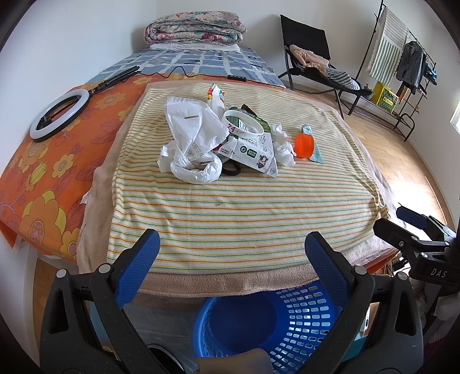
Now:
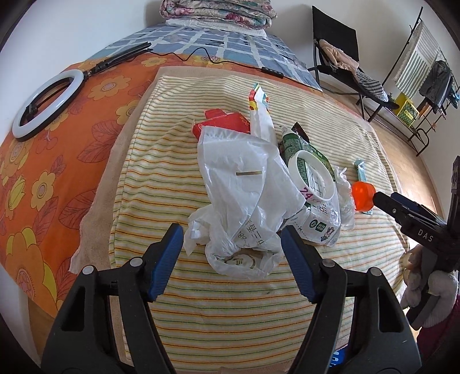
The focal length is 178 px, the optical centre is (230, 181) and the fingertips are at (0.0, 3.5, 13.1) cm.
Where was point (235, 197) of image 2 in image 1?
[184, 130]
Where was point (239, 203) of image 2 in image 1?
[186, 132]
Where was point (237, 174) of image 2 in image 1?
[185, 118]
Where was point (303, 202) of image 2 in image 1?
[227, 131]
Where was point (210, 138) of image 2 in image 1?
[170, 102]
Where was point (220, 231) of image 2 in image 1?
[178, 151]
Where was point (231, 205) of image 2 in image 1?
[183, 135]
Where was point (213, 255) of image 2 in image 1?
[174, 164]
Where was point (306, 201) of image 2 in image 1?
[232, 132]
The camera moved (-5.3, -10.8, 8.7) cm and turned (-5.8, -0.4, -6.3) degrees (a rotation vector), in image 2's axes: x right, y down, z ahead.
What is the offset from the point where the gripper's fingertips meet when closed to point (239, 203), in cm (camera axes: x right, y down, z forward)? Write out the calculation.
In image 1: (186, 132)
Lens distortion: small
Without the rotation = (186, 132) rotated by (5.8, 0.4, 6.3) degrees = (193, 107)
Disparity in y = 107 - 203 = -96 px
Pixels from centre = 107 - 181 = -74 px
Depth = (focal length * move down - pixels from centre * move ahead) / disparity = (178 * (-10.8) - (-74) * 8.7) / (-96) = (-1922.4 - (-643.8)) / (-96) = -1278.6 / (-96) = 13.3 cm
Right of the camera = (x - centre x) * depth / focal length = (239 - 230) * 13.3 / 178 = 0.7 cm
Down from the camera = (y - centre y) * depth / focal length = (203 - 181) * 13.3 / 178 = 1.6 cm
From the fingertips = (right, down, depth) - fingertips = (0.7, 1.6, 13.3) - (0.0, 3.5, 13.1) = (0.7, -1.9, 0.2) cm
Would the fingertips close on that exact spot? maybe
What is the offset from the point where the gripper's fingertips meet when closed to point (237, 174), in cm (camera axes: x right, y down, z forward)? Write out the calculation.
In image 1: (185, 118)
Lens distortion: too large to triangulate
Depth by eye ≈ 12.5 cm
Right of the camera = (x - centre x) * depth / focal length = (237 - 230) * 12.5 / 178 = 0.5 cm
Down from the camera = (y - centre y) * depth / focal length = (174 - 181) * 12.5 / 178 = -0.5 cm
From the fingertips = (right, down, depth) - fingertips = (0.5, -0.5, 12.5) - (0.0, 3.5, 13.1) = (0.5, -4.0, -0.6) cm
Would the fingertips close on that exact spot? no
